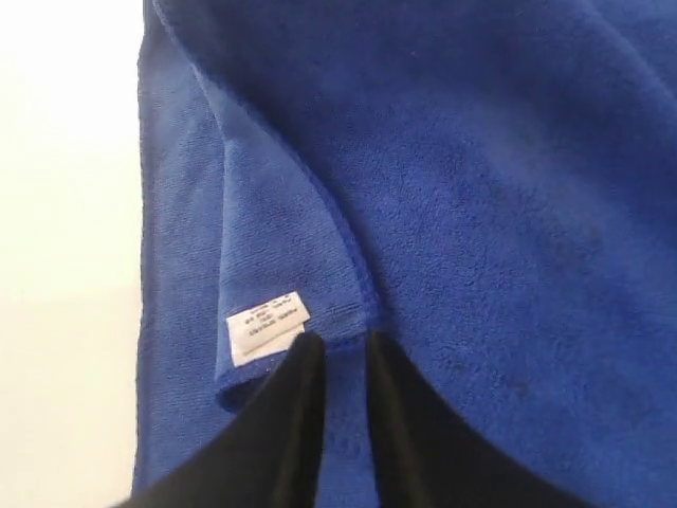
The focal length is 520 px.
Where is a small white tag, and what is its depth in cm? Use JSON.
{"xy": [267, 328], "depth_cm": 17.7}
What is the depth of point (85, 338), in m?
0.236
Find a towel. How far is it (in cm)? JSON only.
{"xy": [447, 171], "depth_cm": 18.1}
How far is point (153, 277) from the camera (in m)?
0.218
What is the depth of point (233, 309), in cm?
18.4
